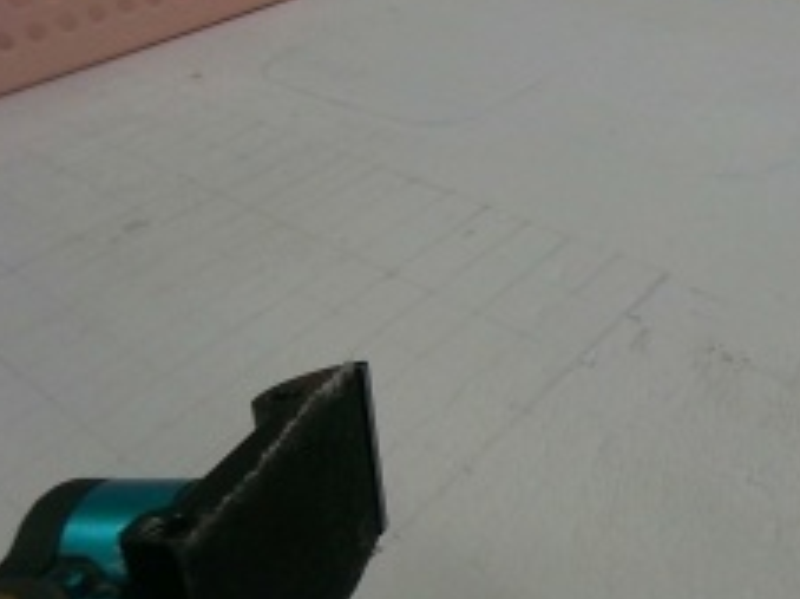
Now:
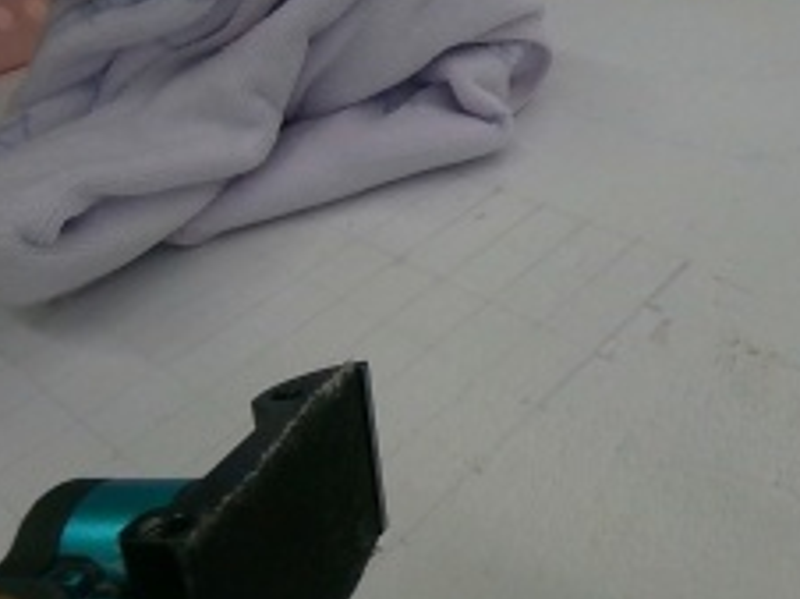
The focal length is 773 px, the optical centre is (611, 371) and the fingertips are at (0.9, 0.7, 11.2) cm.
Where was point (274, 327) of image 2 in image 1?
[272, 338]
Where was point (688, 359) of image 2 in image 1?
[666, 366]
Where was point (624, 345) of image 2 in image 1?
[606, 353]
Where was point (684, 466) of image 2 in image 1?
[662, 464]
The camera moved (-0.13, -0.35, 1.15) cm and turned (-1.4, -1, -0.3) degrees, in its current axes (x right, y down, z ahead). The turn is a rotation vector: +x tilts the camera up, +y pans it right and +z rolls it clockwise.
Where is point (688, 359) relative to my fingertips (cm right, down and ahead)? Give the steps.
Same point in image 1: (666, 366)
Lens distortion: small
Without the rotation = (666, 366) rotated by (1.4, 1, 0.3) degrees = (680, 347)
Disparity in y = 347 - 359 = -12 px
Pixels from centre = 347 - 371 = -24 px
Depth = (focal length * move down - pixels from centre * move ahead) / disparity = (773 * (-0.35) - (-24) * 1.15) / (-12) = (-270.55 - (-27.6)) / (-12) = -242.95 / (-12) = 20.2 cm
Right of the camera = (x - centre x) * depth / focal length = (688 - 611) * 20.2 / 773 = 2.0 cm
Down from the camera = (y - centre y) * depth / focal length = (359 - 371) * 20.2 / 773 = -0.3 cm
Offset = (right, down, depth) - fingertips = (2.0, -0.3, 20.2) - (0.9, 0.7, 11.2) = (1.1, -1.0, 9.0) cm
Would the fingertips close on that exact spot? no
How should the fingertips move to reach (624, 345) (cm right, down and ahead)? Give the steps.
Same point in image 1: (606, 353)
Lens distortion: small
Without the rotation = (606, 353) rotated by (1.4, 1, 0.3) degrees = (620, 334)
Disparity in y = 334 - 345 = -11 px
Pixels from centre = 334 - 371 = -37 px
Depth = (focal length * move down - pixels from centre * move ahead) / disparity = (773 * (-0.35) - (-37) * 1.15) / (-11) = (-270.55 - (-42.55)) / (-11) = -228 / (-11) = 20.7 cm
Right of the camera = (x - centre x) * depth / focal length = (624 - 611) * 20.7 / 773 = 0.3 cm
Down from the camera = (y - centre y) * depth / focal length = (345 - 371) * 20.7 / 773 = -0.7 cm
Offset = (right, down, depth) - fingertips = (0.3, -0.7, 20.7) - (0.9, 0.7, 11.2) = (-0.6, -1.4, 9.5) cm
Would the fingertips close on that exact spot? no
